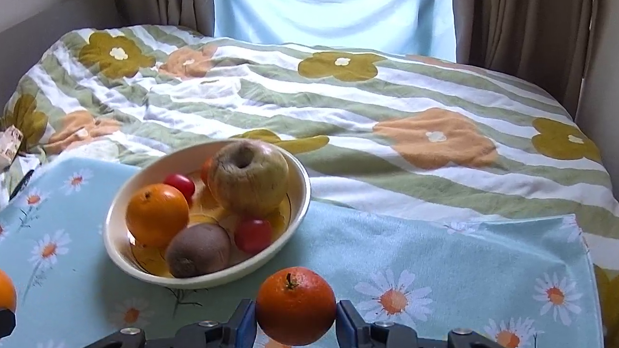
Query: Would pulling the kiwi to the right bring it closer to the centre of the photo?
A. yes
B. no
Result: A.
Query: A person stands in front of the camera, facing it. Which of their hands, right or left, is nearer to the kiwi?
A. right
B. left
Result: A.
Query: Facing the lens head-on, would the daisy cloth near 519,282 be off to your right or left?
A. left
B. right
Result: A.
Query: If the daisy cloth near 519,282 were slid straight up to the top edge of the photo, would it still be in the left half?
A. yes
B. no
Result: B.
